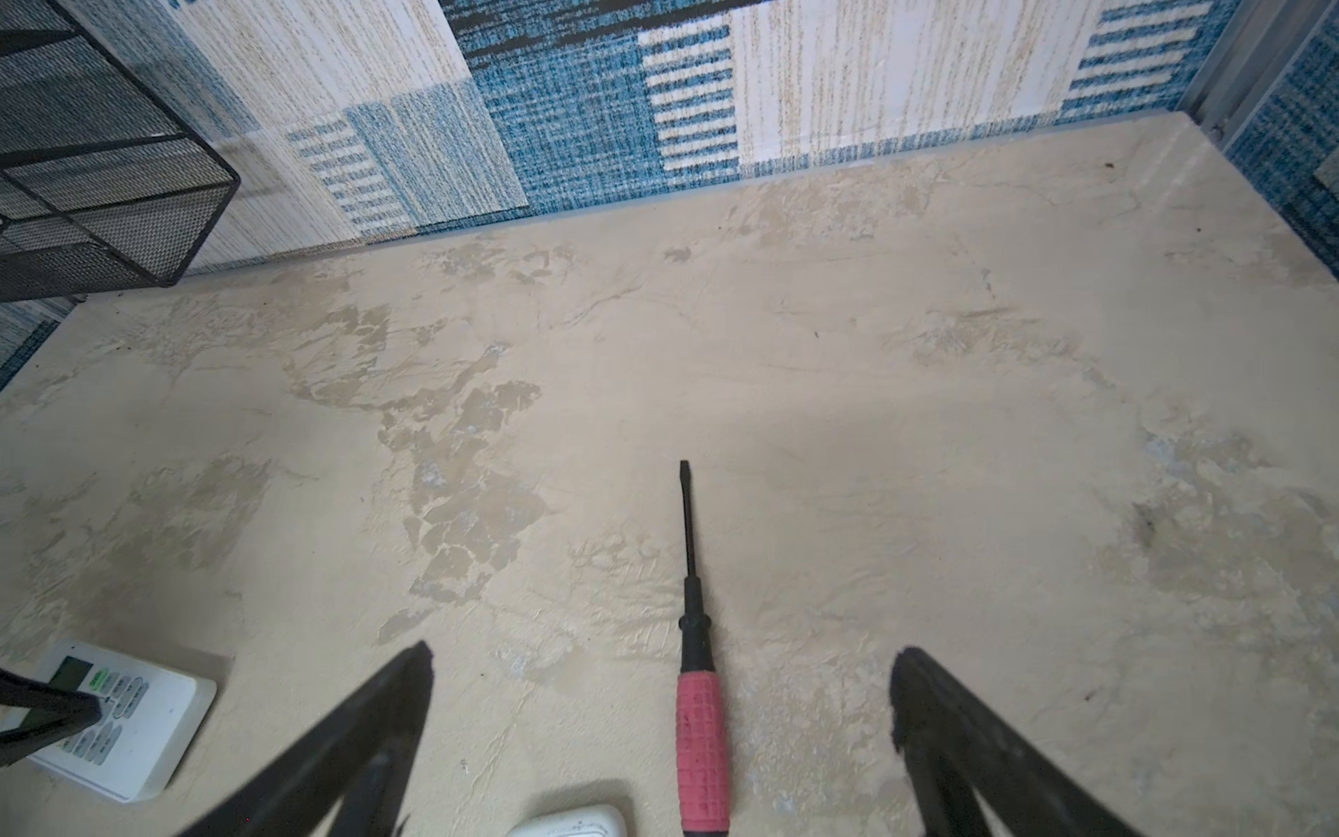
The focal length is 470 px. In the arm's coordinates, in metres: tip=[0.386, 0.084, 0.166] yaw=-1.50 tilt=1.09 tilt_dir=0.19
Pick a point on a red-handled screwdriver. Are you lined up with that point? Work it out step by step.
Red-handled screwdriver: at (699, 730)
Spot straight below the gripper: (728, 725)
Error right in the picture ≈ -0.012 m
Error up in the picture ≈ -0.002 m
Picture right, in the arm's axes = (cos(yaw), sin(yaw)) = (cos(-1.50), sin(-1.50)) = (0.071, -0.997)
Picture up, in the arm's axes = (-sin(yaw), cos(yaw)) = (0.997, 0.071)
Move = error right · picture right + error up · picture up = -0.012 · (0.071, -0.997) + (-0.002) · (0.997, 0.071) = (-0.003, 0.012) m
Target = tip + move = (0.386, 0.084) + (-0.003, 0.012) = (0.383, 0.096) m
Distance to move = √((-0.003)² + 0.012²) = 0.012 m
Lined up (within 0.02 m)? 0.012 < 0.02, so yes
